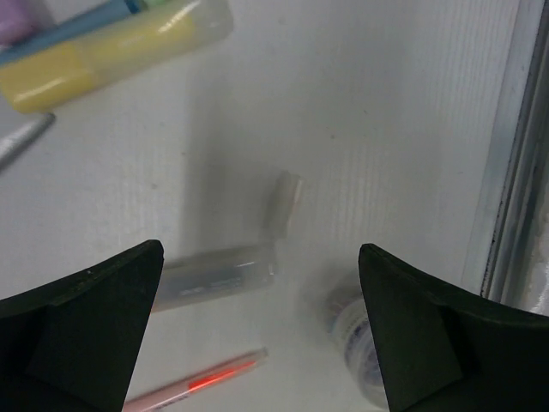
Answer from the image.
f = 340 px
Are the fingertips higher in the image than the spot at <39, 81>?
no

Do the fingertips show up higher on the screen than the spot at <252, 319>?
yes

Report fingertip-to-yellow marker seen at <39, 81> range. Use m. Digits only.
0.135

